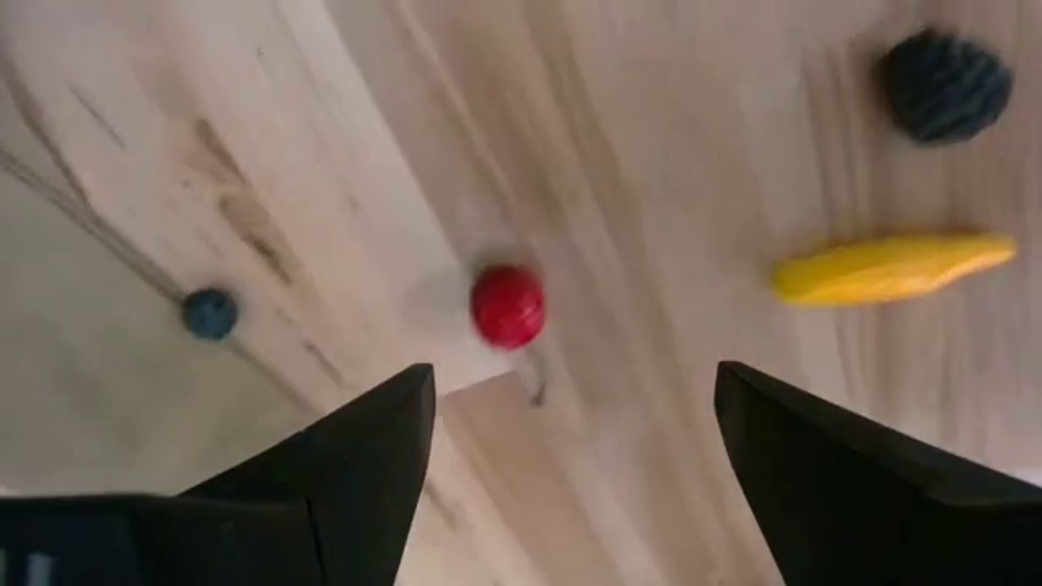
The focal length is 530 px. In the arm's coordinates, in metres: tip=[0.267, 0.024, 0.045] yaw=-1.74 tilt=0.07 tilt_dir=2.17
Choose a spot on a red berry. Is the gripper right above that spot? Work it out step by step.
Red berry: at (508, 305)
Where the gripper would land: (577, 283)
Gap right in the image ≈ -0.020 m
Gap up in the image ≈ -0.001 m
Image right, in the arm's axes = (cos(yaw), sin(yaw)) = (cos(-1.74), sin(-1.74)) = (-0.168, -0.986)
Image up, in the arm's axes = (-sin(yaw), cos(yaw)) = (0.986, -0.168)
Move = gap right × image right + gap up × image up = -0.020 × (-0.168, -0.986) + (-0.001) × (0.986, -0.168) = (0.002, 0.020) m
Goal = tip + move = (0.267, 0.024) + (0.002, 0.020) = (0.269, 0.044) m
Length of the move = √(0.002² + 0.020²) = 0.02010 m
Lined up (within 0.02 m)? 0.02010 ≥ 0.02, so no
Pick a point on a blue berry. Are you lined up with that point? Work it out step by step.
Blue berry: at (209, 313)
Where the gripper would land: (577, 283)
Gap right in the image ≈ -0.109 m
Gap up in the image ≈ -0.007 m
Image right, in the arm's axes = (cos(yaw), sin(yaw)) = (cos(-1.74), sin(-1.74)) = (-0.168, -0.986)
Image up, in the arm's axes = (-sin(yaw), cos(yaw)) = (0.986, -0.168)
Move = gap right × image right + gap up × image up = -0.109 × (-0.168, -0.986) + (-0.007) × (0.986, -0.168) = (0.011, 0.109) m
Goal = tip + move = (0.267, 0.024) + (0.011, 0.109) = (0.278, 0.133) m
Length of the move = √(0.011² + 0.109²) = 0.110 m
Lined up (within 0.02 m)? 0.110 ≥ 0.02, so no
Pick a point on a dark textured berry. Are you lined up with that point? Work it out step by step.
Dark textured berry: at (945, 83)
Where the gripper would land: (577, 283)
Gap right in the image ≈ 0.085 m
Gap up in the image ≈ 0.057 m
Image right, in the arm's axes = (cos(yaw), sin(yaw)) = (cos(-1.74), sin(-1.74)) = (-0.168, -0.986)
Image up, in the arm's axes = (-sin(yaw), cos(yaw)) = (0.986, -0.168)
Move = gap right × image right + gap up × image up = 0.085 × (-0.168, -0.986) + 0.057 × (0.986, -0.168) = (0.042, -0.093) m
Goal = tip + move = (0.267, 0.024) + (0.042, -0.093) = (0.309, -0.069) m
Length of the move = √(0.042² + (-0.093)²) = 0.102 m
Lined up (within 0.02 m)? 0.102 ≥ 0.02, so no
